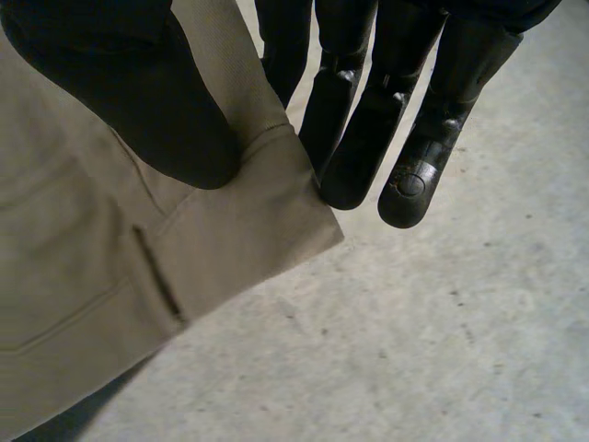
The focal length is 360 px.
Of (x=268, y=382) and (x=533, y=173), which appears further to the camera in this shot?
(x=533, y=173)

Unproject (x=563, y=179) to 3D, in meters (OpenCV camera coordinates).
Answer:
(0.622, -0.089, 0.820)

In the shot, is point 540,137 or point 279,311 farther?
point 540,137

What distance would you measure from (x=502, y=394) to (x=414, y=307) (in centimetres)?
21.5

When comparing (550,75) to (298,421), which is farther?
(550,75)

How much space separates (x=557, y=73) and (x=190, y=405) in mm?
1130

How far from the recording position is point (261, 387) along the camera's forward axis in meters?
0.572

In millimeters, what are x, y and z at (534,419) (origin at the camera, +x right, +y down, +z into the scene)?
(431, 357, 637)

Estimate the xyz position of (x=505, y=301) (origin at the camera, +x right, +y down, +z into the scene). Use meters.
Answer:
(0.417, 0.162, 0.699)

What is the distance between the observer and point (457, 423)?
2.004 feet

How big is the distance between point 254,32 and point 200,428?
75.5 centimetres

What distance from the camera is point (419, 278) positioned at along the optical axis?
0.680 metres

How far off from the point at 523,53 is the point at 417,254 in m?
0.648

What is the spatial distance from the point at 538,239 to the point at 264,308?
0.595 m

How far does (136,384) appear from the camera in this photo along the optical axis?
54.2cm

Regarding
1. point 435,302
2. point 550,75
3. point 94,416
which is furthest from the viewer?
point 550,75

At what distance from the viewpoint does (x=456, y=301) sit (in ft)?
2.232

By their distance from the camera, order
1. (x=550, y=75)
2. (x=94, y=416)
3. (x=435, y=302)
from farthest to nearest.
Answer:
(x=550, y=75) → (x=435, y=302) → (x=94, y=416)

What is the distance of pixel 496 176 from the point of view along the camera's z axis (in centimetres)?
78.9

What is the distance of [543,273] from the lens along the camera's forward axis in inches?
28.91

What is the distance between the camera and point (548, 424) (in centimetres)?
63.9

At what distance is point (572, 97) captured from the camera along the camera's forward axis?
0.909 meters

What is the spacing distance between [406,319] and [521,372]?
239mm
